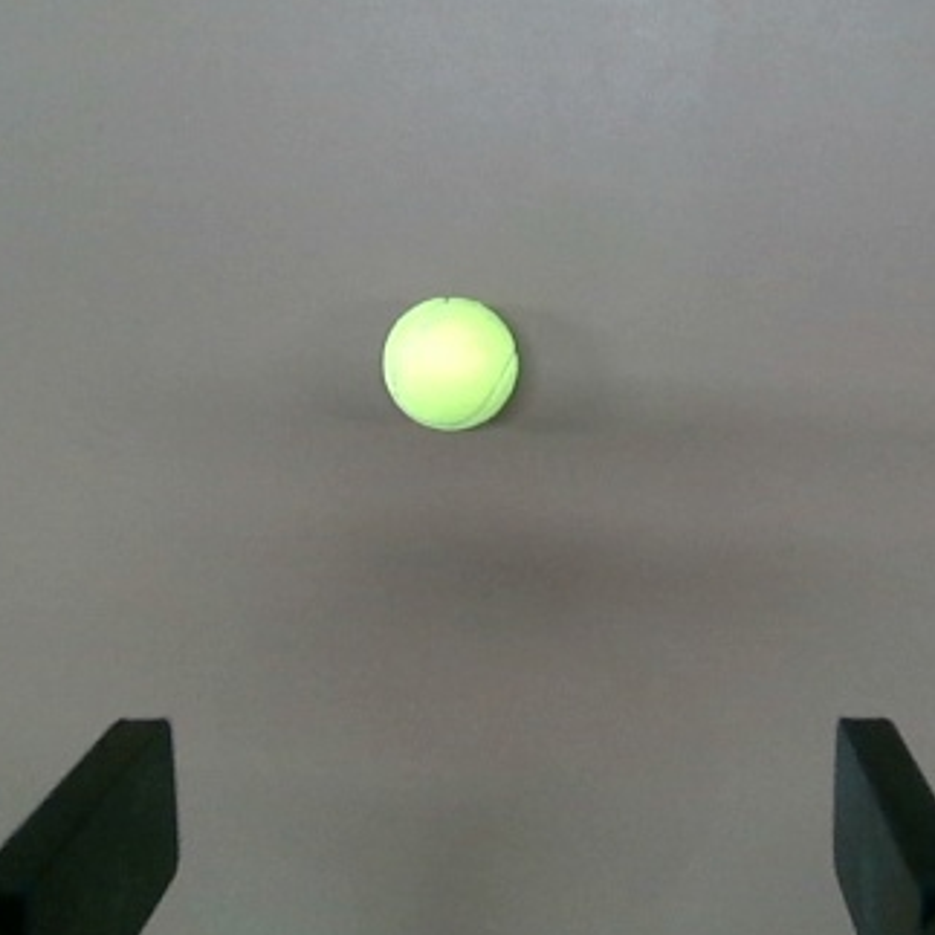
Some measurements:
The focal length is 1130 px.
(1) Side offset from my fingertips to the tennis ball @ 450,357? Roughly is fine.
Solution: left 2 in
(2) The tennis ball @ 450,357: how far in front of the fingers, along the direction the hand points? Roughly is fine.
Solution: 15 in
